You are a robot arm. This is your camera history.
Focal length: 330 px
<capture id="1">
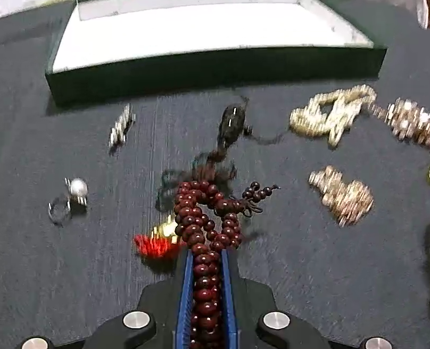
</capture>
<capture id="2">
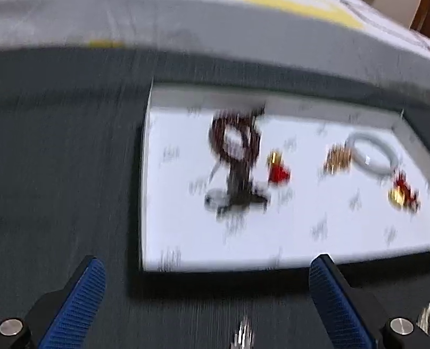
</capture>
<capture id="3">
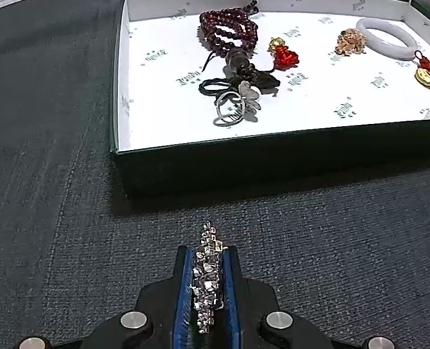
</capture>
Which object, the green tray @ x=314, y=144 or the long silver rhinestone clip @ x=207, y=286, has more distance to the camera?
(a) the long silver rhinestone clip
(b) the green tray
b
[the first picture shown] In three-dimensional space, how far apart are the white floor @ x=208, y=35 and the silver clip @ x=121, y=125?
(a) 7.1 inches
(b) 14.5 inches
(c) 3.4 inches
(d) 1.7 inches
a
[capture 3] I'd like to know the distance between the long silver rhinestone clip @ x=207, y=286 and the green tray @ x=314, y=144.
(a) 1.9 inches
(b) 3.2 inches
b
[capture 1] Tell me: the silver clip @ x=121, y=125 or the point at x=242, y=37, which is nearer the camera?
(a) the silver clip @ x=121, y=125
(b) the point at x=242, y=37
a
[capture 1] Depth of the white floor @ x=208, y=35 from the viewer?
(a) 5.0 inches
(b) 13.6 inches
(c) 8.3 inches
b
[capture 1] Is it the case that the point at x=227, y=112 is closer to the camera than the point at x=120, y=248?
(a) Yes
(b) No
b
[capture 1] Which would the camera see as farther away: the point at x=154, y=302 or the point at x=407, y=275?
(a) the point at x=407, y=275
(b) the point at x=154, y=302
a
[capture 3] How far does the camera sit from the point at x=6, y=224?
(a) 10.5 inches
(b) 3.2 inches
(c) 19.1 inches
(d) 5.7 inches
d
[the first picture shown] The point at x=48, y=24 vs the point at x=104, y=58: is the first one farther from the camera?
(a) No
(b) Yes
b
